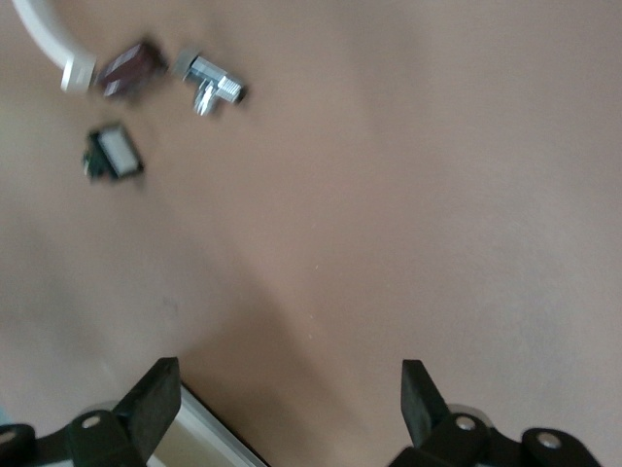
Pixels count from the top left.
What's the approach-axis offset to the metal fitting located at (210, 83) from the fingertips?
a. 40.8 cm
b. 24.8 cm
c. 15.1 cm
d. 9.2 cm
c. 15.1 cm
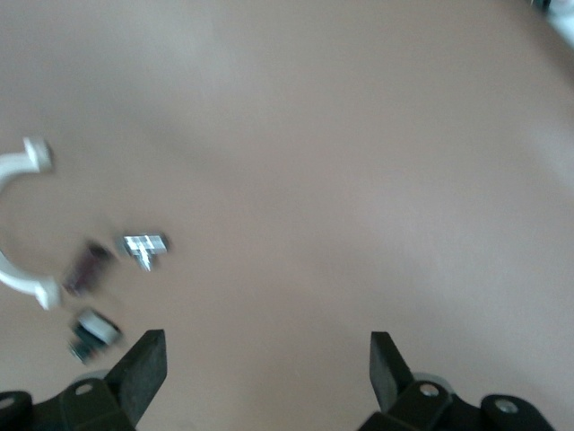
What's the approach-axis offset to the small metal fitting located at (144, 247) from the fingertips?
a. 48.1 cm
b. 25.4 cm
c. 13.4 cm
b. 25.4 cm
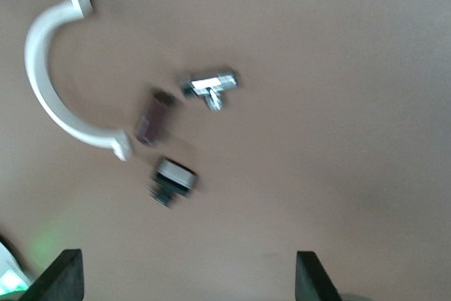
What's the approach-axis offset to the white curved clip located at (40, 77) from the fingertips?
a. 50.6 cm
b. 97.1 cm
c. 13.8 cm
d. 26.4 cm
d. 26.4 cm
